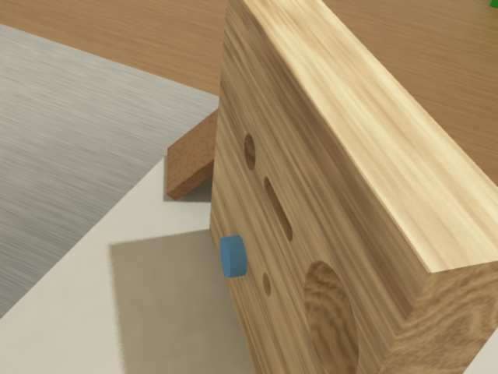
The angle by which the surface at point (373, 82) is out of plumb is 90 degrees.
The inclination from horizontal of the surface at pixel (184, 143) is 46 degrees.
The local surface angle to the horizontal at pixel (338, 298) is 51 degrees.
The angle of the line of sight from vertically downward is 49 degrees.
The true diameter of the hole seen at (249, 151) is 2 centimeters.
